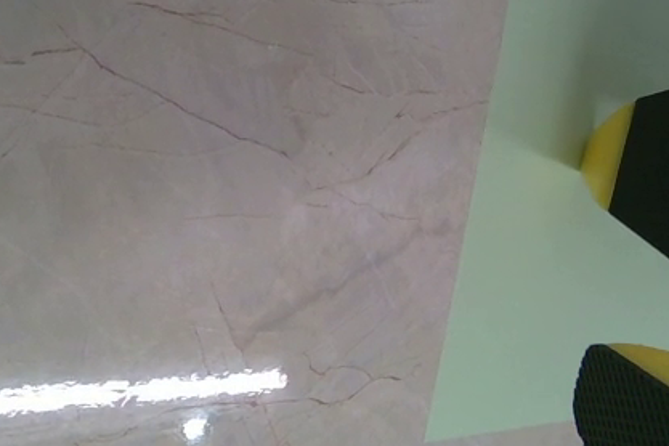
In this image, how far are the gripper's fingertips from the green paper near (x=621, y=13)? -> Roughly 20.5 centimetres.
